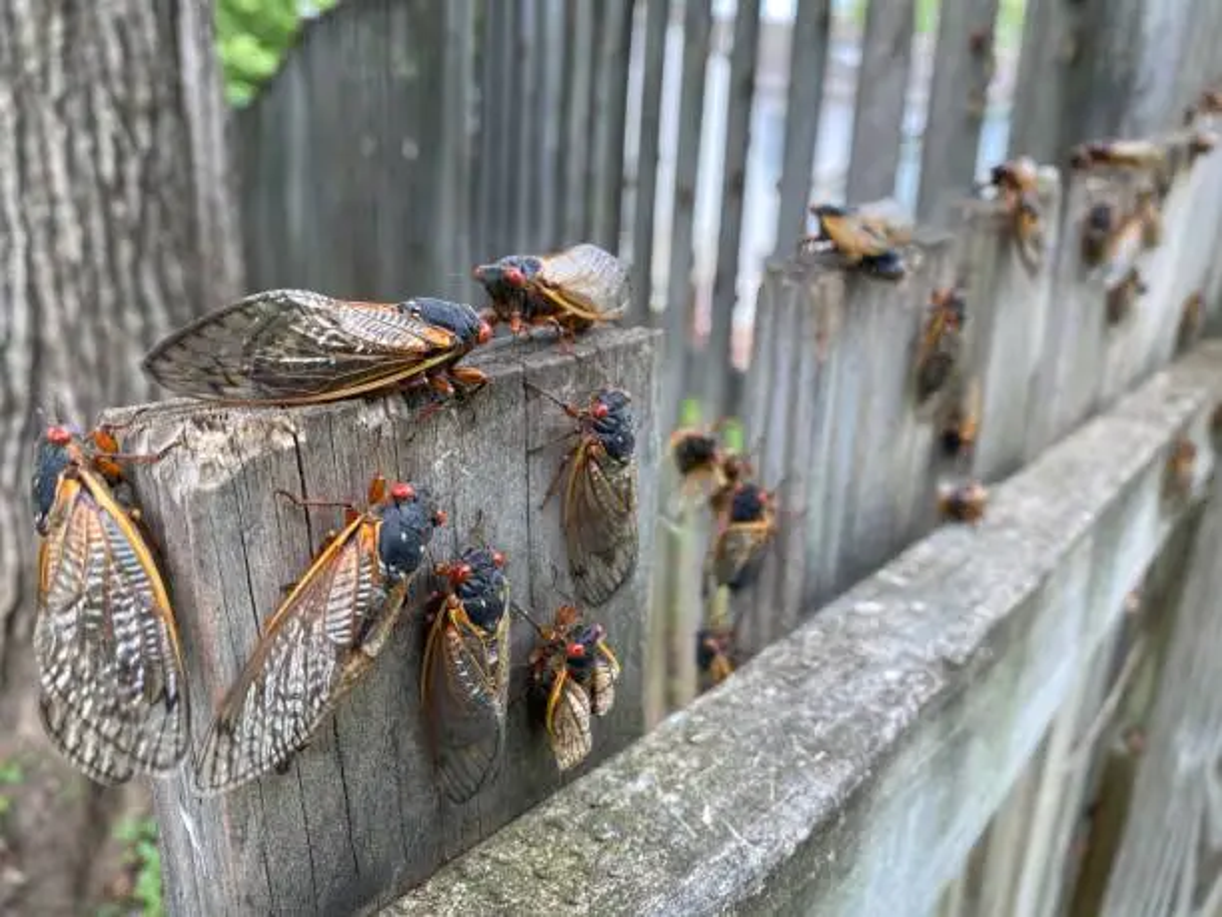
[INFO] estimated 3D distance, the spot at pixel (340, 654) to the cicada clinging to post at pixel (104, 618): 2.3 centimetres
[INFO] the spot at pixel (128, 734) to the spot at pixel (318, 604) dist: 2.2 centimetres
[INFO] depth to the spot at pixel (128, 734): 16.5 centimetres
[INFO] depth at the spot at pixel (318, 604): 17.0 centimetres
